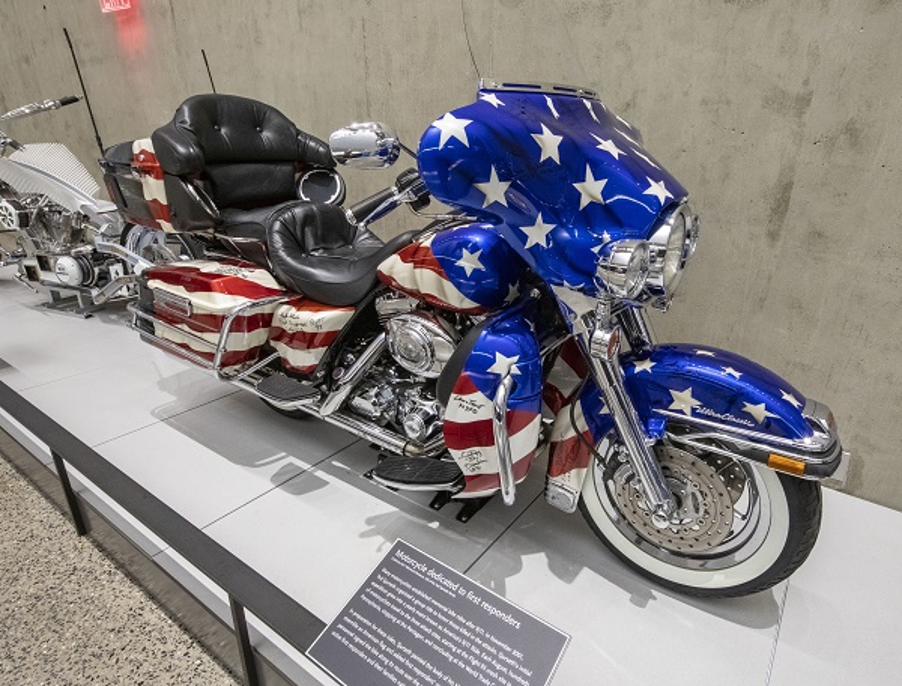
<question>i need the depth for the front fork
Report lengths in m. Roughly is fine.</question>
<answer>1.5 metres.</answer>
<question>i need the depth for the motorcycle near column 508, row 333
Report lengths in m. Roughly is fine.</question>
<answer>1.6 metres.</answer>
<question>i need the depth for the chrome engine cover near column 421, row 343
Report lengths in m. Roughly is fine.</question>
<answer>1.8 metres.</answer>
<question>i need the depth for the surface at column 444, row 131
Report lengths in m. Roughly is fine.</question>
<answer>1.4 metres.</answer>
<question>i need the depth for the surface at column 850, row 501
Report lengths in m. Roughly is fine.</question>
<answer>2.2 metres.</answer>
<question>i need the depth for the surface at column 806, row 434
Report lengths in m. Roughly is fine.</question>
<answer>1.5 metres.</answer>
